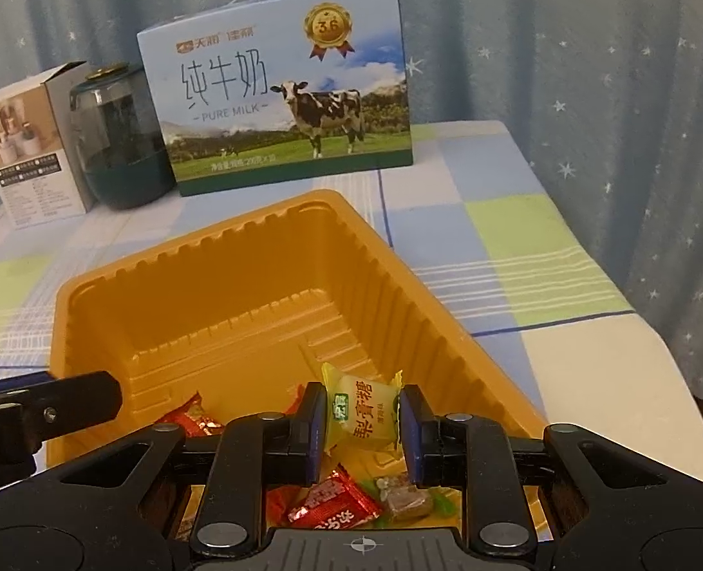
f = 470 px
Tell me which of point (221, 22) and point (559, 302) sits nearer to the lens. Format: JSON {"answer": "point (559, 302)"}
i need the depth for point (338, 176)
Give it in mm. Format: JSON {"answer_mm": 522}
What margin of depth does point (62, 305) have over point (577, 473)? Give it in mm. Format: JSON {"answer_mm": 214}
